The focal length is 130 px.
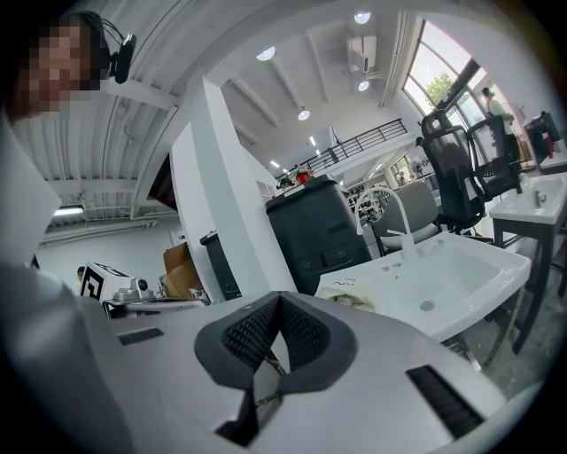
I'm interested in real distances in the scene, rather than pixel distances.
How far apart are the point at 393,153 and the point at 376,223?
6498 mm

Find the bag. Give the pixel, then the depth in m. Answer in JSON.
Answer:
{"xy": [342, 282], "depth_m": 0.463}

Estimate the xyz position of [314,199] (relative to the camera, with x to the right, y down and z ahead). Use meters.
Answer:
(0.195, -0.156, 0.794)

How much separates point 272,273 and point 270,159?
6.647 metres

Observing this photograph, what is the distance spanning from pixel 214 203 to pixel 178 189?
1076 mm

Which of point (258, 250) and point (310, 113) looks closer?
point (258, 250)

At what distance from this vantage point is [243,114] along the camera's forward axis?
14.106ft

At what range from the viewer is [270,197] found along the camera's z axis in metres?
2.724

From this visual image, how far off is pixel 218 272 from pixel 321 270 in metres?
0.908

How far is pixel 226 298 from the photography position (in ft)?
3.668

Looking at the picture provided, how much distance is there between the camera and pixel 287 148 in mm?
5833

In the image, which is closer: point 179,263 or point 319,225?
point 319,225

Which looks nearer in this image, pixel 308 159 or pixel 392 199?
pixel 392 199

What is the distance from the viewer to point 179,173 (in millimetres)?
1343

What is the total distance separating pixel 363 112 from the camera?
4.237 m

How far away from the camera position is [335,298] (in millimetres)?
405

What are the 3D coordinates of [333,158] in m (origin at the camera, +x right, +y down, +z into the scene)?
(2.330, -3.044, 5.465)

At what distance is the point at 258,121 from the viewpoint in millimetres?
4836
